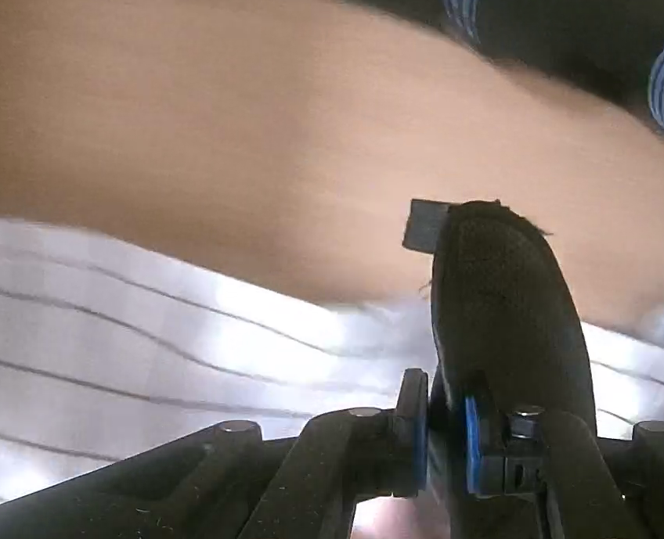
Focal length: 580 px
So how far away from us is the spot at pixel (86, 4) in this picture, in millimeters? 227 mm from the camera.
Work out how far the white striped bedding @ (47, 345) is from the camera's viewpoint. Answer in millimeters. The depth is 275 mm.
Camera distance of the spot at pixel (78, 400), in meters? It's roughly 0.276 m from the lens.
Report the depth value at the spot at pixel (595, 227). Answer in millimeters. Close to 324 mm.
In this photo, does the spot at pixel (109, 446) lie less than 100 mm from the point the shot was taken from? nope
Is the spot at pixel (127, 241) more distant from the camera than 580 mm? nope
